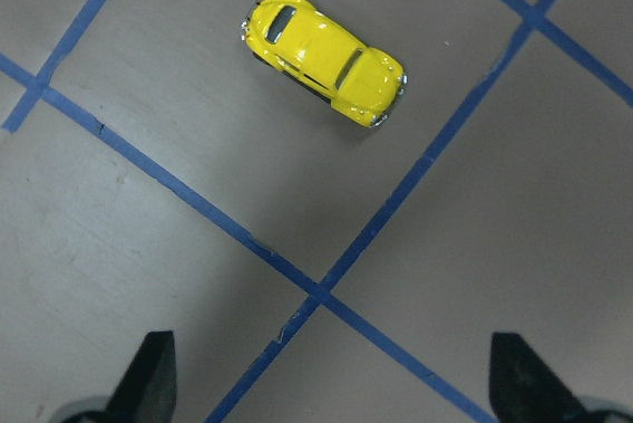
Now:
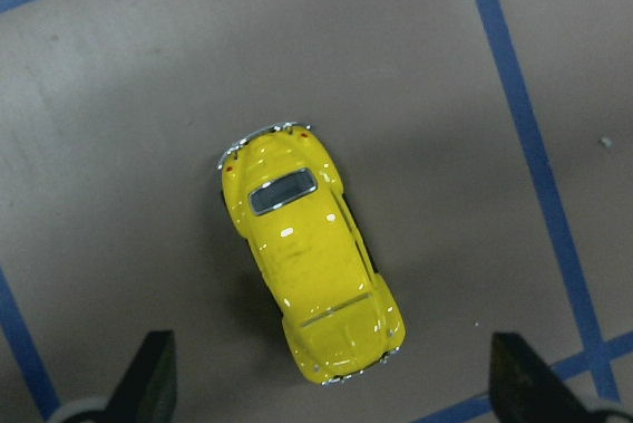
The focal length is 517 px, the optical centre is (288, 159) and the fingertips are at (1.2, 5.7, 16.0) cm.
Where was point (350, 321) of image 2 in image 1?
[364, 74]
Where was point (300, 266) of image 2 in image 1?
[311, 52]
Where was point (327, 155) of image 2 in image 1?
out of view
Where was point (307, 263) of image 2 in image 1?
[314, 49]
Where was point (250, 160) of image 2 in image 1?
[255, 24]
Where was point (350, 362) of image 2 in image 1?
[382, 101]
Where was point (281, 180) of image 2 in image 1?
[275, 19]
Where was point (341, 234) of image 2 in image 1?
[327, 25]
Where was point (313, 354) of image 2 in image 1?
[355, 104]
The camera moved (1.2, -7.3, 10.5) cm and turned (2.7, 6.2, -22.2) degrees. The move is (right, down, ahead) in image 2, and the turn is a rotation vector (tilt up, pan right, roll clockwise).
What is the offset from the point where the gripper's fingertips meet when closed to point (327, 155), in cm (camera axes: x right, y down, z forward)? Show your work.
Match in image 1: out of view, so can't triangulate
Depth ≈ 20.5 cm
Right of the camera = (x - centre x) · depth / focal length = (327 - 288) · 20.5 / 517 = 1.5 cm
Down from the camera = (y - centre y) · depth / focal length = (155 - 159) · 20.5 / 517 = -0.2 cm
Offset = (right, down, depth) - fingertips = (1.5, -0.2, 20.5) - (1.2, 5.7, 16.0) = (0.3, -5.9, 4.5) cm
If I closed now, would that point be between the fingertips? no
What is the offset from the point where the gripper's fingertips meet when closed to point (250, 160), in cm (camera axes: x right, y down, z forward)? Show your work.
Match in image 1: (255, 24)
Lens distortion: small
With the camera's turn undone = (255, 24) rotated by (-2.7, -6.2, 22.2) degrees = (249, 35)
Parallax in y = 35 - 160 = -125 px
Pixels from centre = 35 - 159 = -124 px
Depth = (focal length · move down - pixels from centre · move ahead) / parallax = (517 · (-7.3) - (-124) · 10.5) / (-125) = (-3774.1 - (-1302)) / (-125) = -2472.1 / (-125) = 19.8 cm
Right of the camera = (x - centre x) · depth / focal length = (250 - 288) · 19.8 / 517 = -1.5 cm
Down from the camera = (y - centre y) · depth / focal length = (160 - 159) · 19.8 / 517 = 0.0 cm
Offset = (right, down, depth) - fingertips = (-1.5, 0.0, 19.8) - (1.2, 5.7, 16.0) = (-2.7, -5.7, 3.8) cm
If I closed now, would that point be between the fingertips? no
